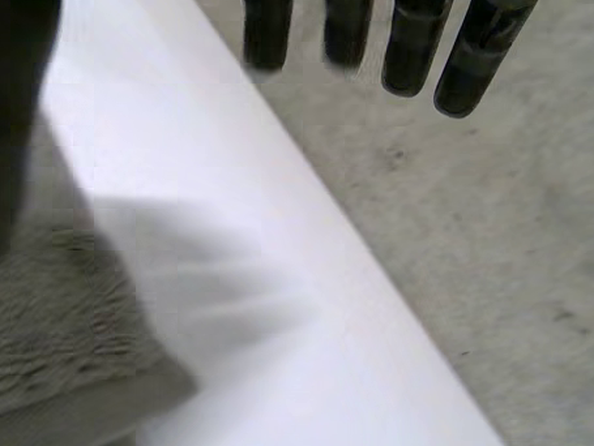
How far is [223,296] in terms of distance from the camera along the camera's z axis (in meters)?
0.335

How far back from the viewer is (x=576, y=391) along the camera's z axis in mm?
446

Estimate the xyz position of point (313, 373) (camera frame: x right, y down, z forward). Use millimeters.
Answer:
(11, 102, 350)

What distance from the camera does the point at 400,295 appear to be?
1.647 feet

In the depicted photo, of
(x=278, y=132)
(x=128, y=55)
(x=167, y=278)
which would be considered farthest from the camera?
(x=278, y=132)

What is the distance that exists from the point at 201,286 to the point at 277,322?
0.204 ft

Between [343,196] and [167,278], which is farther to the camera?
[343,196]

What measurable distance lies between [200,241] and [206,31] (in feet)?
0.978

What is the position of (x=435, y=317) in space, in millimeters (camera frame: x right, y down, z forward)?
(129, 89, 493)

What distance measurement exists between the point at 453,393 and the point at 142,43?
16.09 inches

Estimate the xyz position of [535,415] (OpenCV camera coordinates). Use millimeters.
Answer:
(206, 167, 458)

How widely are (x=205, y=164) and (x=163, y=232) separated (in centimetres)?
9.0

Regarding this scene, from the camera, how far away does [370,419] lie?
36.1 centimetres

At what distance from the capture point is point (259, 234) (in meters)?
0.400

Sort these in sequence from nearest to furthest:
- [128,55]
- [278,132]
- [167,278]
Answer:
[167,278] < [128,55] < [278,132]

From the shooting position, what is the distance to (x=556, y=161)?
45.3 centimetres

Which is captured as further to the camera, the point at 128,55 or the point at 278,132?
the point at 278,132

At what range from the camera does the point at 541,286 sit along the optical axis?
0.457 meters

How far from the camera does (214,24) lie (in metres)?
0.592

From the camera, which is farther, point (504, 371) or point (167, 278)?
point (504, 371)

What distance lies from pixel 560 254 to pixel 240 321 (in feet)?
0.944

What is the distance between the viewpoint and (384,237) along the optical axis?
513 mm

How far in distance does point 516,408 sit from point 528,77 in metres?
0.290
